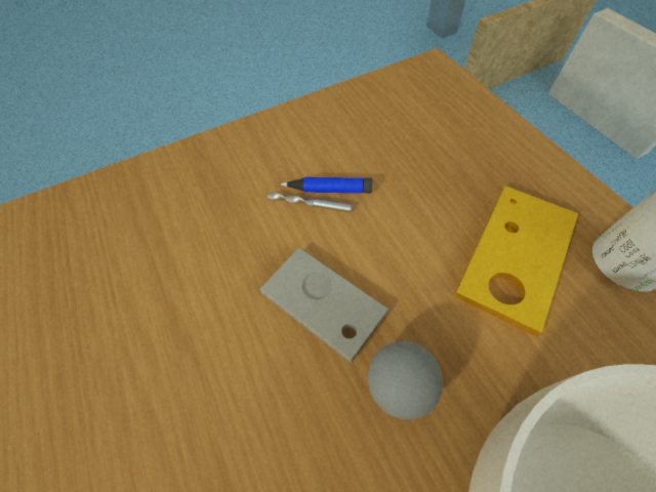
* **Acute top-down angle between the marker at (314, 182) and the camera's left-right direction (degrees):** 3
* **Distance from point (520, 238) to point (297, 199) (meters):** 0.235
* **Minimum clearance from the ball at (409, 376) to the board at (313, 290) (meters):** 0.018
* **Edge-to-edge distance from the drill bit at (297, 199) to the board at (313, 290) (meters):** 0.059
